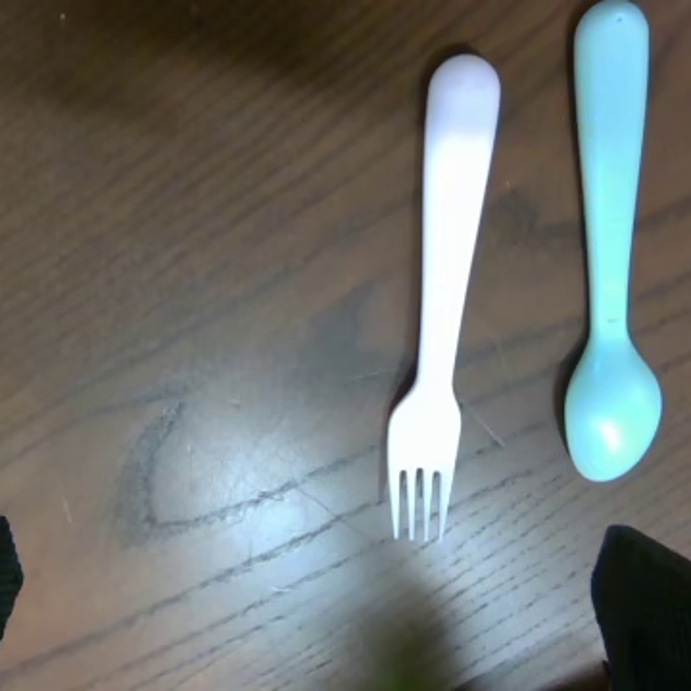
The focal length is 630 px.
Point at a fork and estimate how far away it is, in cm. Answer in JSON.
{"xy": [465, 93], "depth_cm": 18.7}
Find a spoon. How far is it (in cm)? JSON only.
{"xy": [615, 404], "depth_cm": 21.1}
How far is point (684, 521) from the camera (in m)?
0.235
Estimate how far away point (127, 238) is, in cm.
20.5
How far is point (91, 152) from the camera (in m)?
0.198
